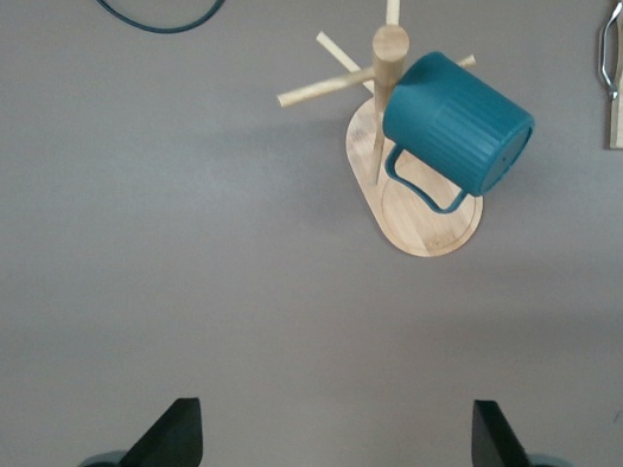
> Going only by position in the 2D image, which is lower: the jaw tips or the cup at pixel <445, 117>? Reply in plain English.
The jaw tips are lower in the 2D image.
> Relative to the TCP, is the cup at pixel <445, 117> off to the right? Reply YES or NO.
YES
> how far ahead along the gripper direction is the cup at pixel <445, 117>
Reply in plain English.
The remaining forward travel before the fingers are even with the cup at pixel <445, 117> is 19.6 centimeters.
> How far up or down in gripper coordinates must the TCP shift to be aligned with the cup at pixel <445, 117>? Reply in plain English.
The up/down offset of the cup at pixel <445, 117> from the tool axis, in the gripper's frame, is 14.8 centimeters up.
